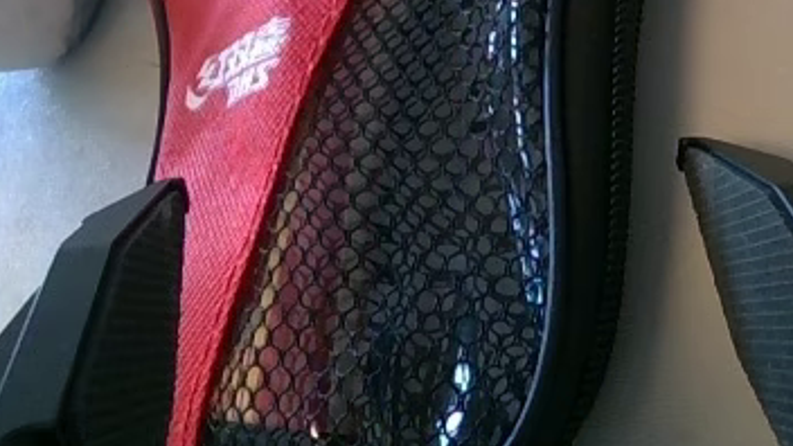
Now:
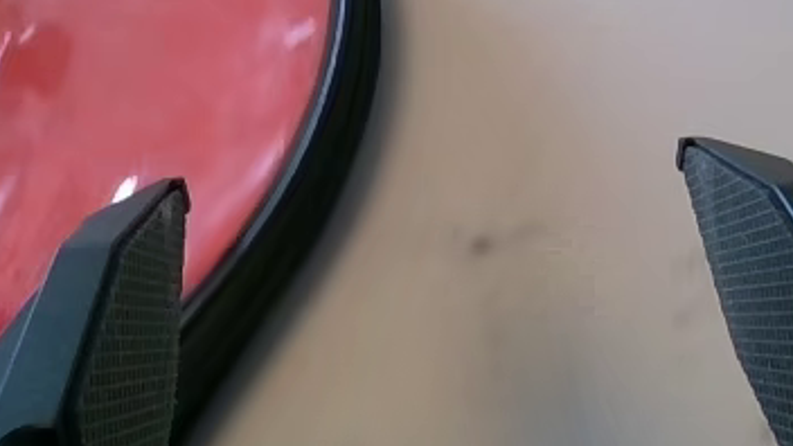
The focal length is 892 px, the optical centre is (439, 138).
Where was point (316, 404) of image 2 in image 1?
out of view
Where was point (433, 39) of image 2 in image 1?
out of view
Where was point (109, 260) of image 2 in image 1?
on the gripper
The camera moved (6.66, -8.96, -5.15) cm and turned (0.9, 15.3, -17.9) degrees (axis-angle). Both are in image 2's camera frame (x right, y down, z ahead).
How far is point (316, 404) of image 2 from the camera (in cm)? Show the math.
Match in image 1: out of view, so can't triangulate
Depth by eye ≈ 20.3 cm
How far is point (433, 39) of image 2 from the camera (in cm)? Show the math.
Match in image 1: out of view, so can't triangulate
Depth by eye ≈ 23.3 cm
